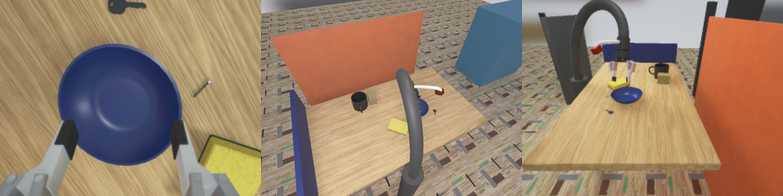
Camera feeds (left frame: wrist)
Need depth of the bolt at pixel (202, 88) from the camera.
approx. 8.0 inches

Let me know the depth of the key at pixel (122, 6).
approx. 7.9 inches

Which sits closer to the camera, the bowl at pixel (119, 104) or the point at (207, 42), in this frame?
the point at (207, 42)

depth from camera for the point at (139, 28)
approx. 8.1 inches

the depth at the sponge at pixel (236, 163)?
approx. 7.6 inches

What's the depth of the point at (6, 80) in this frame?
approx. 10.5 inches

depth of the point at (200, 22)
approx. 7.4 inches

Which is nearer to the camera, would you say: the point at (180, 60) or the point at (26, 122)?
the point at (180, 60)

